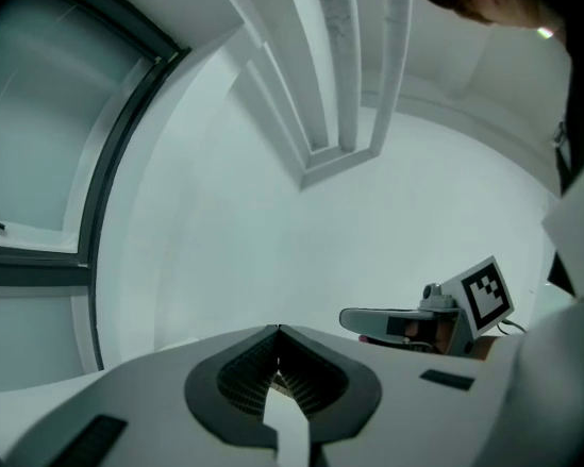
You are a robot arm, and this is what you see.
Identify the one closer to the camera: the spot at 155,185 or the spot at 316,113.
The spot at 155,185.

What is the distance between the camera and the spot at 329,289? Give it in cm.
92.8 cm.

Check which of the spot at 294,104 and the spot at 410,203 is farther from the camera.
The spot at 410,203.

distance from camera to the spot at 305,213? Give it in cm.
110.7 cm.

